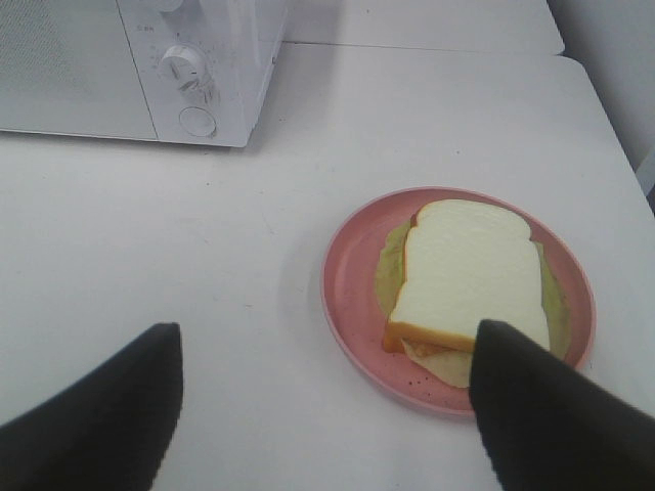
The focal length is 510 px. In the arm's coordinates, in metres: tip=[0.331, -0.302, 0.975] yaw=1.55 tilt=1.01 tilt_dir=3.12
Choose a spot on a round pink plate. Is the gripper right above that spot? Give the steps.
Round pink plate: pixel (348, 276)
Going straight down, the gripper lands: below the picture
Error right in the picture ~ 0.027 m
Error up in the picture ~ 0.176 m
Picture right, in the arm's axes = (cos(yaw), sin(yaw)) = (cos(1.55), sin(1.55)) = (0.021, 1.000)
Picture up, in the arm's axes = (-sin(yaw), cos(yaw)) = (-1.000, 0.021)
Move = error right * picture right + error up * picture up = 0.027 * (0.021, 1.000) + 0.176 * (-1.000, 0.021) = (-0.175, 0.031) m
Target = tip + move = (0.331, -0.302) + (-0.175, 0.031) = (0.156, -0.271) m
Length of the move = sqrt((-0.175)**2 + 0.031**2) = 0.178 m
Lined up (within 0.02 m)? 0.178 >= 0.02, so no
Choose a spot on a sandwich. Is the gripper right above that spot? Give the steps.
Sandwich: pixel (467, 282)
Going straight down, the gripper lands: below the picture
Error right in the picture ~ 0.110 m
Error up in the picture ~ 0.141 m
Picture right, in the arm's axes = (cos(yaw), sin(yaw)) = (cos(1.55), sin(1.55)) = (0.021, 1.000)
Picture up, in the arm's axes = (-sin(yaw), cos(yaw)) = (-1.000, 0.021)
Move = error right * picture right + error up * picture up = 0.110 * (0.021, 1.000) + 0.141 * (-1.000, 0.021) = (-0.139, 0.113) m
Target = tip + move = (0.331, -0.302) + (-0.139, 0.113) = (0.192, -0.189) m
Length of the move = sqrt((-0.139)**2 + 0.113**2) = 0.179 m
Lined up (within 0.02 m)? 0.179 >= 0.02, so no
